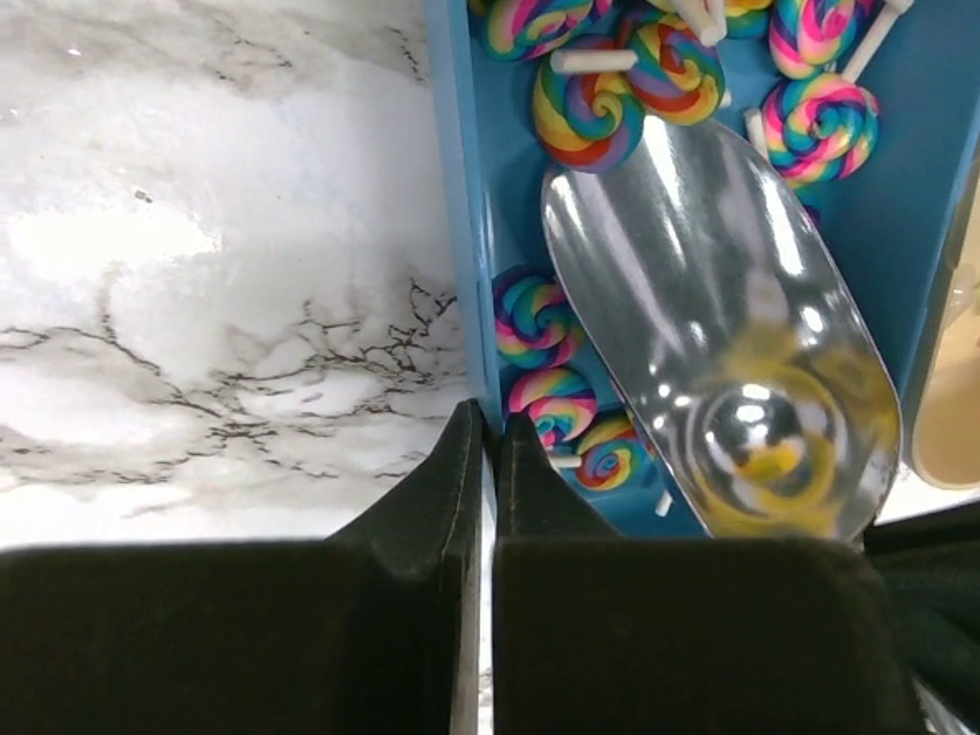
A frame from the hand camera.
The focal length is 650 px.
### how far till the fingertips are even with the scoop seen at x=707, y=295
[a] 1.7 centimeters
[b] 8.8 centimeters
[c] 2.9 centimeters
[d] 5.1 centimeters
[a] 1.7 centimeters

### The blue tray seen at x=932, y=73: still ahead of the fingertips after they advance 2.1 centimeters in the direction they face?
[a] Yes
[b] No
[a] Yes

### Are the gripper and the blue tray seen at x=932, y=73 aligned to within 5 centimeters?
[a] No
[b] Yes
[a] No

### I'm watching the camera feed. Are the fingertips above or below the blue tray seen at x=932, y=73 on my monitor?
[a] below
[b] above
[a] below

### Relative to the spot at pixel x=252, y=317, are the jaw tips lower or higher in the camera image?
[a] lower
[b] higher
[a] lower

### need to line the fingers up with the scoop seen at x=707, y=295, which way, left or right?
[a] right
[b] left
[a] right

